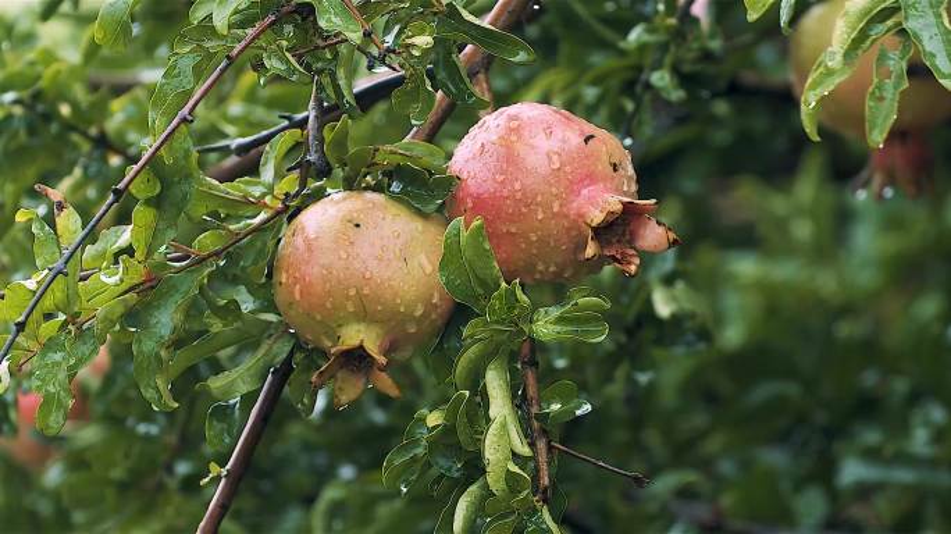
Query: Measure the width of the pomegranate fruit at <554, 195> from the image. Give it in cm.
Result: 7.3 centimetres.
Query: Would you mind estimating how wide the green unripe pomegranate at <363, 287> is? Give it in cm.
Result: 7.0 centimetres.
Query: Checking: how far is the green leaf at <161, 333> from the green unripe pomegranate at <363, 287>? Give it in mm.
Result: 93 millimetres.
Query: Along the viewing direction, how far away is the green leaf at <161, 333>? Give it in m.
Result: 0.929 metres.
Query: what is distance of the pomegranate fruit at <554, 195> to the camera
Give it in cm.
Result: 91.2 centimetres.
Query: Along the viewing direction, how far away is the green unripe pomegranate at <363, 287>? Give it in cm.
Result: 90.6 centimetres.
